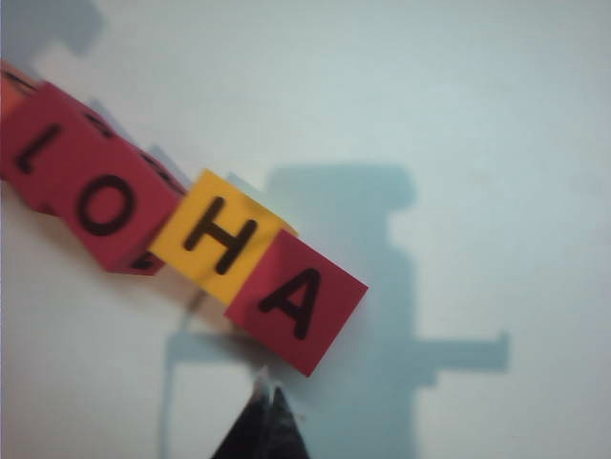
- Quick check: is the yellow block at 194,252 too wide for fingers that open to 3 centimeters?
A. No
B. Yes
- B
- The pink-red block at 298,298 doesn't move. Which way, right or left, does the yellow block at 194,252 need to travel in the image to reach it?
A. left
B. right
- B
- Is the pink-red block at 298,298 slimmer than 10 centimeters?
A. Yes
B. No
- A
